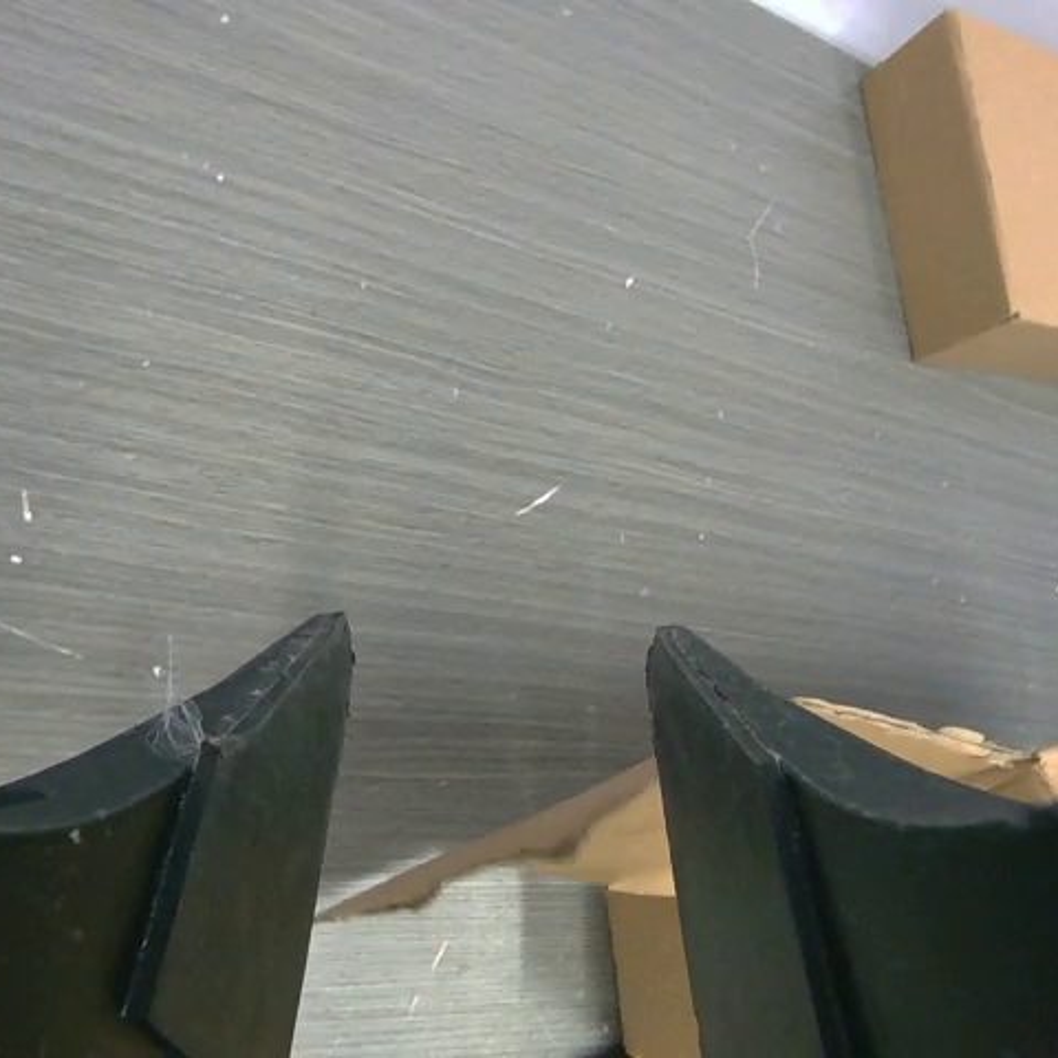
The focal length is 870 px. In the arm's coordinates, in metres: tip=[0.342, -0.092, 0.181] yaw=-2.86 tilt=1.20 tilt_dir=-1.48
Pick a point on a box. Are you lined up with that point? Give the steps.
Box: at (651, 979)
Spot straight below the gripper: (279, 702)
Error right in the image ≈ 0.133 m
Error up in the image ≈ -0.094 m
Image right, in the arm's axes = (cos(yaw), sin(yaw)) = (cos(-2.86), sin(-2.86)) = (-0.961, -0.278)
Image up, in the arm's axes = (-sin(yaw), cos(yaw)) = (0.278, -0.961)
Move = error right × image right + error up × image up = 0.133 × (-0.961, -0.278) + (-0.094) × (0.278, -0.961) = (-0.154, 0.053) m
New position = tip + move = (0.342, -0.092) + (-0.154, 0.053) = (0.188, -0.039) m
Distance to move = √((-0.154)² + 0.053²) = 0.163 m
Lined up (within 0.02 m)? 0.163 ≥ 0.02, so no
